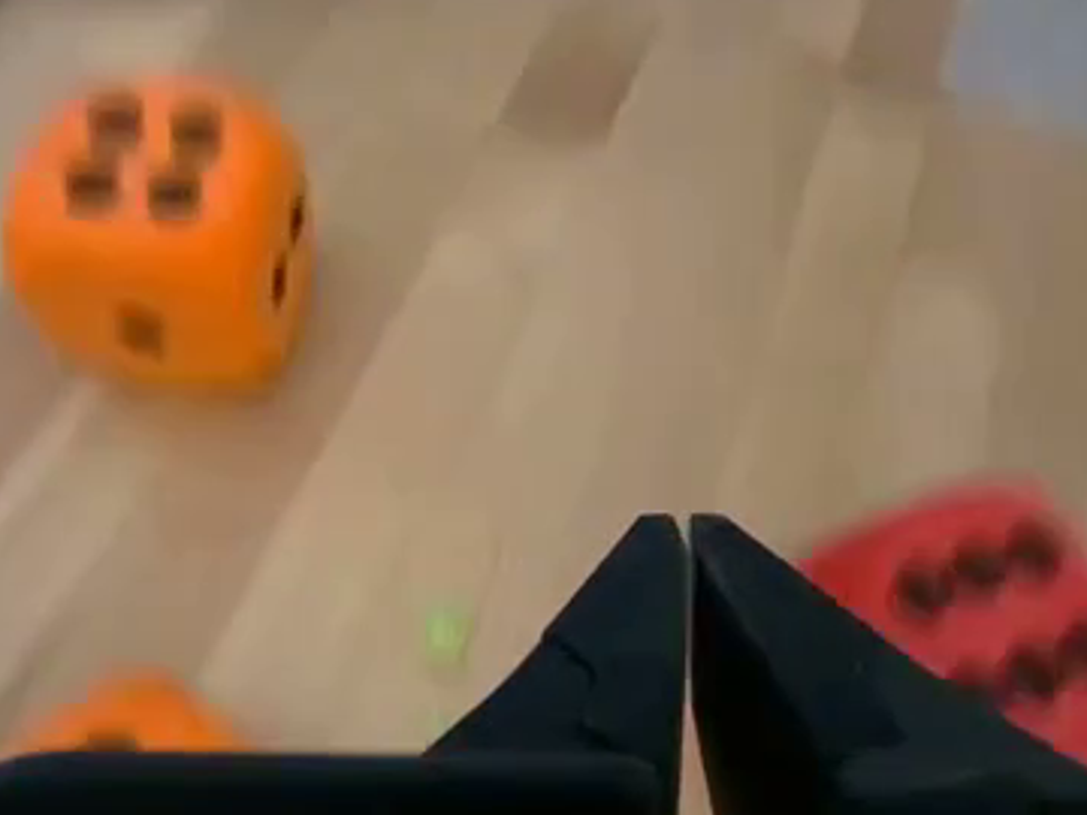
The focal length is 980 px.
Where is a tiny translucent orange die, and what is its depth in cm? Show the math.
Position in the image: (158, 206)
Endpoints: (4, 233), (312, 233)
Span in the image = 312 - 4 = 308 px
Real span ≈ 9.8 cm
Distance = focal length * real span / span in the image = 980 * 9.8 / 308 = 31.2 cm
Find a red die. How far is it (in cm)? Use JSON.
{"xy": [970, 575], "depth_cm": 31.6}
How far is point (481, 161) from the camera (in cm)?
42.5
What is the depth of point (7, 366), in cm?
35.1
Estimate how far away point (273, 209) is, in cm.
32.5
